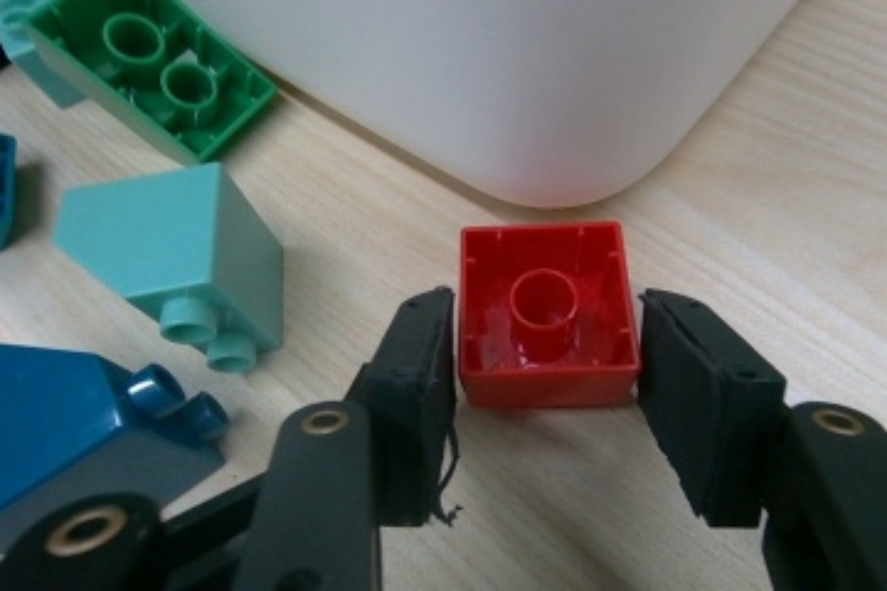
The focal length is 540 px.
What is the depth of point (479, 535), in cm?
10.1
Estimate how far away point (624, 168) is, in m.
0.115
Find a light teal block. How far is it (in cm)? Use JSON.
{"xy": [166, 232], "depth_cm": 10.0}
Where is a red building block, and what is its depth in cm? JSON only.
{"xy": [518, 326], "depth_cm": 9.2}
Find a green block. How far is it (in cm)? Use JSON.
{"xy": [134, 50], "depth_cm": 14.4}
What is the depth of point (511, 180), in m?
0.112
